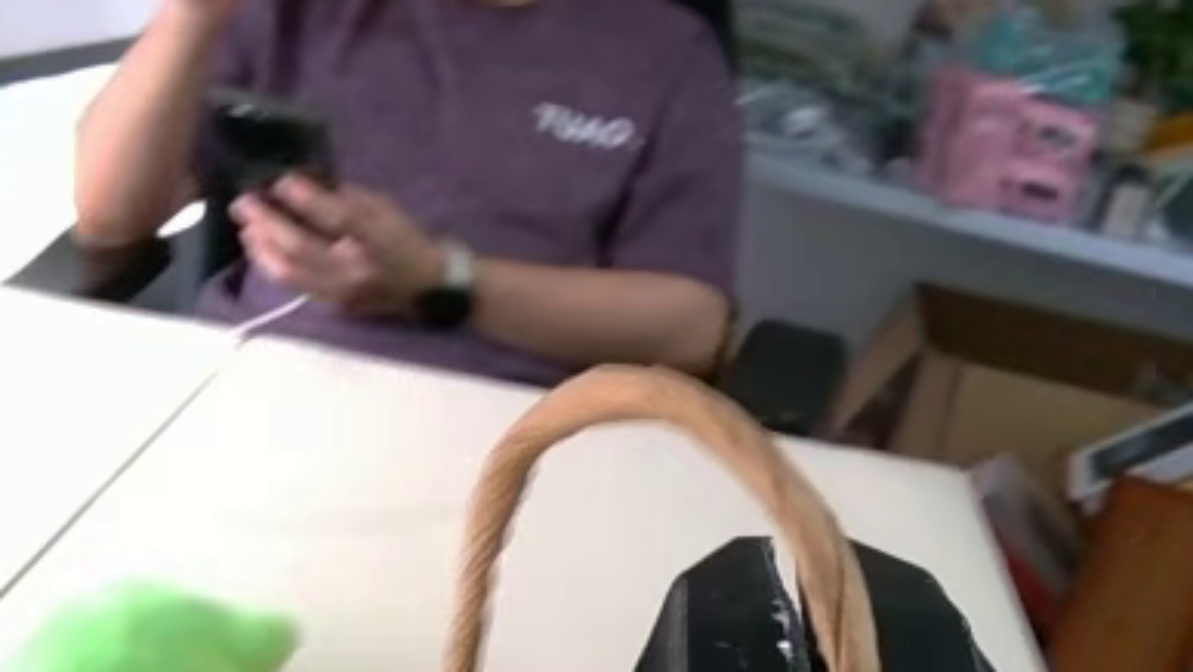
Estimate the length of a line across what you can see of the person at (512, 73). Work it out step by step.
True span ≈ 50.4 cm
Endpoints: (115, 73), (732, 73)
Span in the image = 732 - 115 = 617 px
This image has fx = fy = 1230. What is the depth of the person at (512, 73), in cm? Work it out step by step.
Depth = focal length * true span / span in the image = 1230 * 50.4 / 617 = 100.5 cm
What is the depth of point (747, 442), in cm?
8.2
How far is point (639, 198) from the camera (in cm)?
101.7
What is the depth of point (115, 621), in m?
0.337
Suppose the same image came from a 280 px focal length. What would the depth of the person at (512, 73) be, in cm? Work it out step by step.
Depth = focal length * true span / span in the image = 280 * 50.4 / 617 = 22.9 cm
